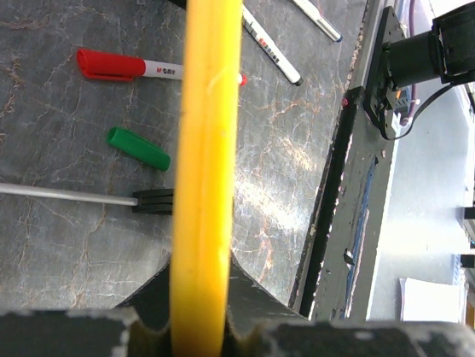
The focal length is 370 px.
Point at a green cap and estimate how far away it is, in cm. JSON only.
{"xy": [123, 139], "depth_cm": 21.9}
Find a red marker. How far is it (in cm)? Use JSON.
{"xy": [107, 67], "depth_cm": 21.3}
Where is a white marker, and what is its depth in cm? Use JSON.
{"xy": [251, 22], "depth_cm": 31.6}
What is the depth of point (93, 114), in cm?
21.4
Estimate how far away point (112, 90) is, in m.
0.224
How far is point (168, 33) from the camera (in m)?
0.256
